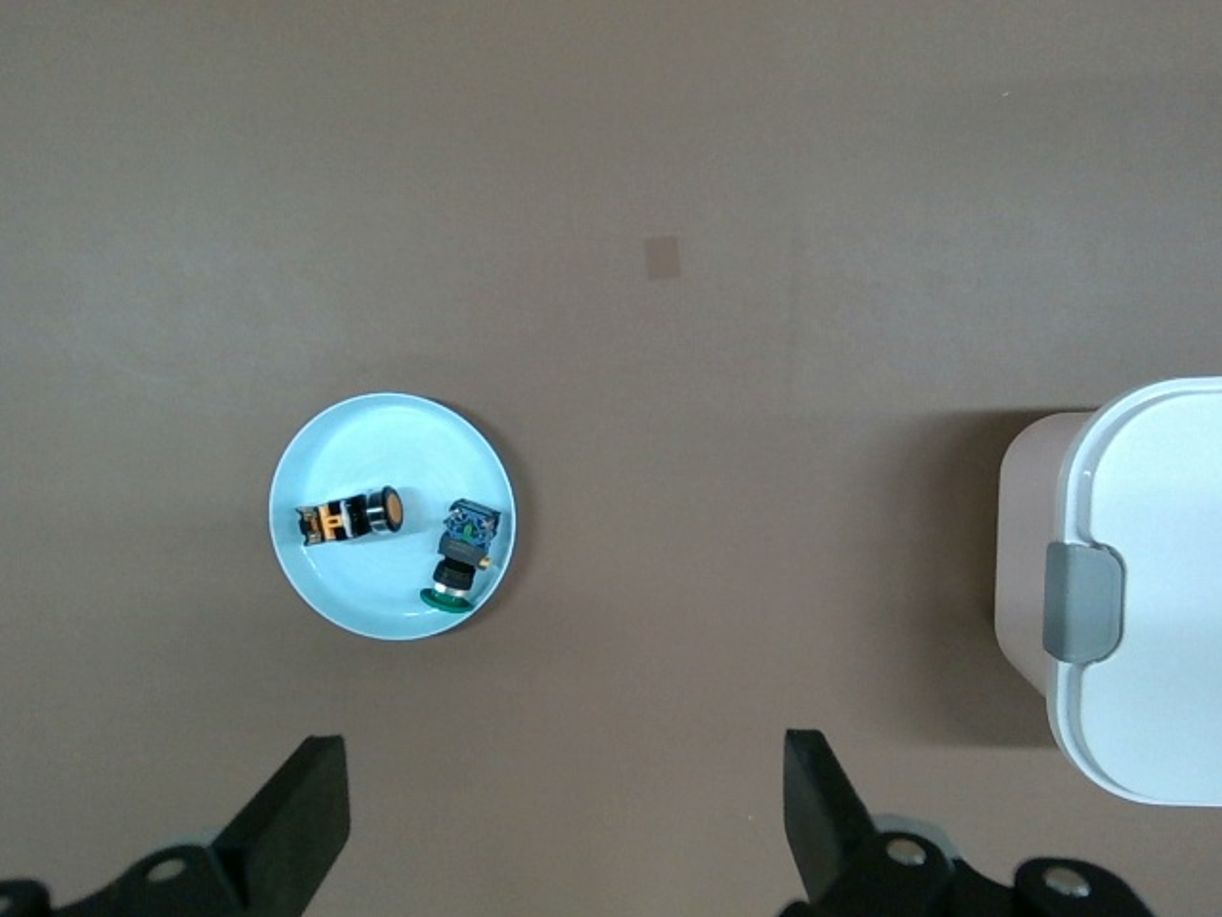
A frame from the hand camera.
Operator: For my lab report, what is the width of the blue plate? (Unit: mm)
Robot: around 185 millimeters
